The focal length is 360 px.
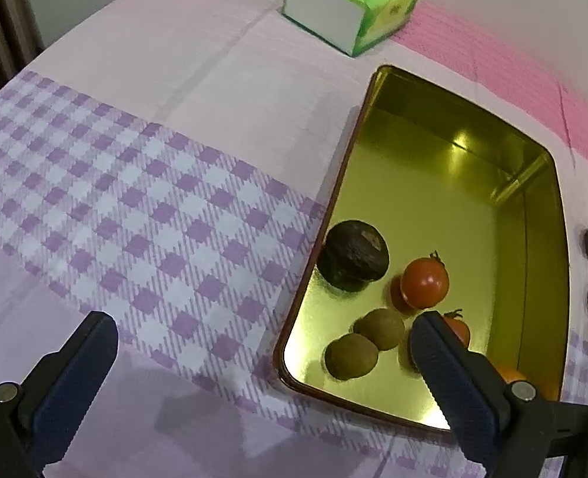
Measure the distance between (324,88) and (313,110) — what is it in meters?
0.032

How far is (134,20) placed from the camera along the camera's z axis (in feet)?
0.960

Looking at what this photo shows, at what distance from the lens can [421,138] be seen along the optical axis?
0.281m

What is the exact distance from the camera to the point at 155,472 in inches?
6.01

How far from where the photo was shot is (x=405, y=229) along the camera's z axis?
0.241 metres

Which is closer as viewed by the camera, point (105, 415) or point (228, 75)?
point (105, 415)

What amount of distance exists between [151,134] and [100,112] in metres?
0.052

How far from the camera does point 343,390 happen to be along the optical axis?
19.0cm

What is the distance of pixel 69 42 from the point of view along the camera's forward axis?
10.49 inches

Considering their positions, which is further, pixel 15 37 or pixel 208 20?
pixel 15 37

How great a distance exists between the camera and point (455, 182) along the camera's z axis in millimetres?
269

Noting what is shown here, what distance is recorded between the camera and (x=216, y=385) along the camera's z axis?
0.590 ft

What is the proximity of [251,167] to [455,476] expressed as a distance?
0.246m

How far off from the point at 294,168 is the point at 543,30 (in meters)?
0.442

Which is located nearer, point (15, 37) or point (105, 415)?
point (105, 415)

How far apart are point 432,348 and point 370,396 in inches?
4.41

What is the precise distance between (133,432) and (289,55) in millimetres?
315

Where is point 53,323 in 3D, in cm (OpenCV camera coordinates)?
(-13.6, 5.2, 17.2)

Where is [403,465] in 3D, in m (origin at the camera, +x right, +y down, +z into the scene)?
(0.066, 0.133, 0.176)

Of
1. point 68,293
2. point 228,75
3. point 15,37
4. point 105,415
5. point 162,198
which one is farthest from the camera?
point 15,37

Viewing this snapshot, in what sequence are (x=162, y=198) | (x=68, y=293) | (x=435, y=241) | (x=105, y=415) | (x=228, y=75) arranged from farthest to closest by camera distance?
(x=228, y=75) → (x=435, y=241) → (x=162, y=198) → (x=68, y=293) → (x=105, y=415)

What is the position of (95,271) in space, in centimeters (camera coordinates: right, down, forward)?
(-11.5, 2.1, 19.0)

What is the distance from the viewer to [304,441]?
0.576ft
